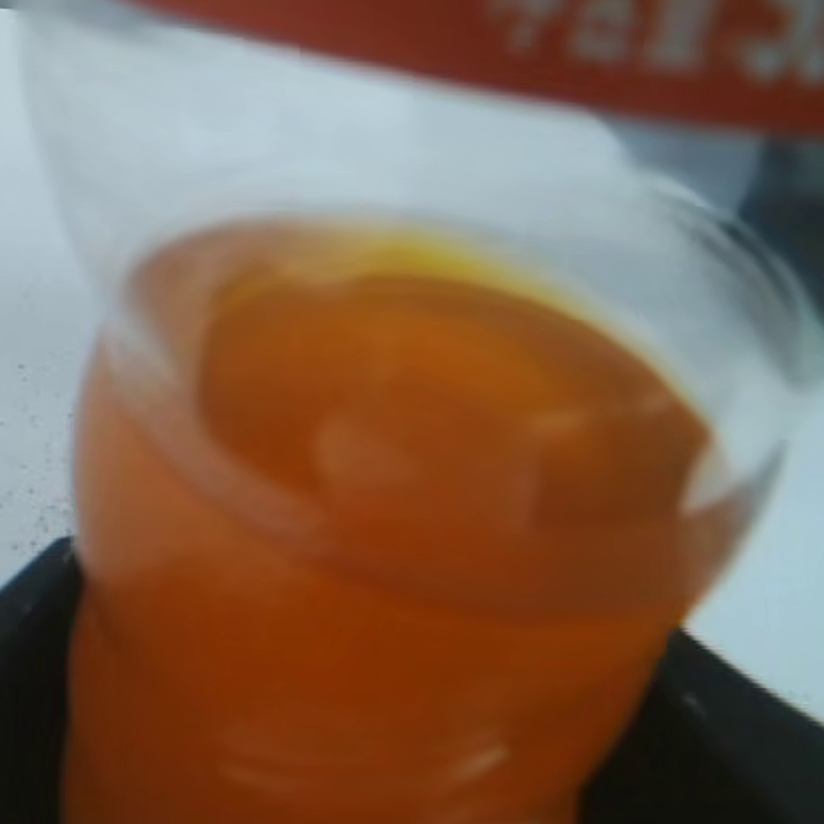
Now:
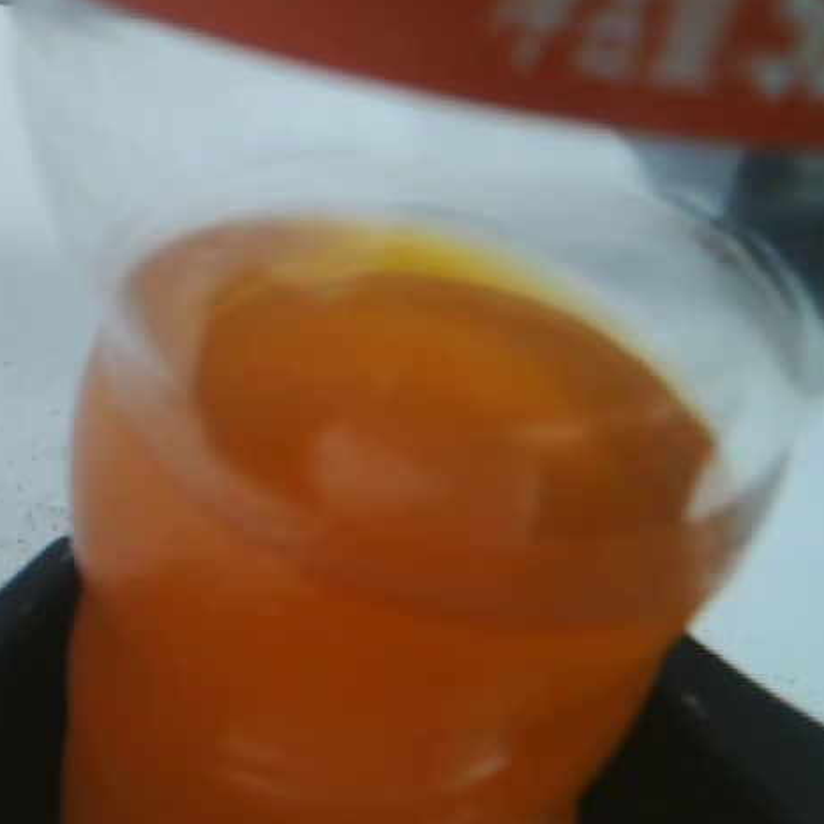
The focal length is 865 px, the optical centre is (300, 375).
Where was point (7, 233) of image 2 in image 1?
[19, 239]
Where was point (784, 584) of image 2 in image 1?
[795, 595]
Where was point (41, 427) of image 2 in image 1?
[53, 431]
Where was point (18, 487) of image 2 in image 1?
[31, 490]
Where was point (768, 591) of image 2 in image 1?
[779, 601]
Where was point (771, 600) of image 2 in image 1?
[783, 610]
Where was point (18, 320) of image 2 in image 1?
[30, 324]
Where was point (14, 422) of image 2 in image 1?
[27, 425]
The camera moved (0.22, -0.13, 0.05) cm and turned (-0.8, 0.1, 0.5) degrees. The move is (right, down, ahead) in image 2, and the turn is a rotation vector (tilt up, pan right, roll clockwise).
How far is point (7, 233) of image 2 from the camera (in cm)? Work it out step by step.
Match in image 1: (19, 239)
Lens distortion: small
Corrected for the turn = (19, 239) rotated by (0.8, -0.1, -0.5) degrees = (15, 229)
Disparity in x = 15 - 7 = 8 px, too small to triangulate
Depth by eye ≈ 25.2 cm
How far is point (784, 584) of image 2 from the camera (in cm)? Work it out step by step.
Match in image 1: (795, 595)
Lens distortion: small
Corrected for the turn = (795, 595) rotated by (0.8, -0.1, -0.5) degrees = (793, 578)
Disparity in x = 793 - 784 = 9 px, too small to triangulate
Depth by eye ≈ 18.2 cm
